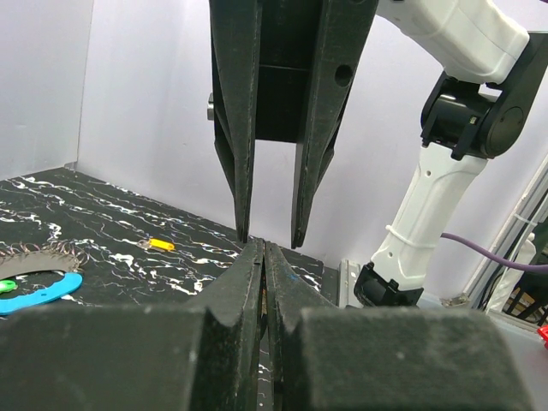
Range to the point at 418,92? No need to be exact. 67 centimetres.
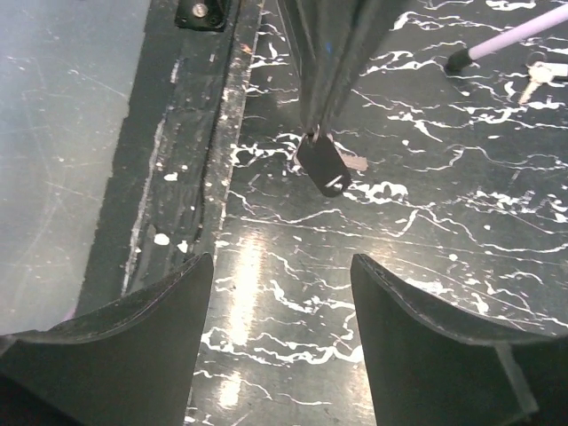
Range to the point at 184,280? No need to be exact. 11 centimetres.
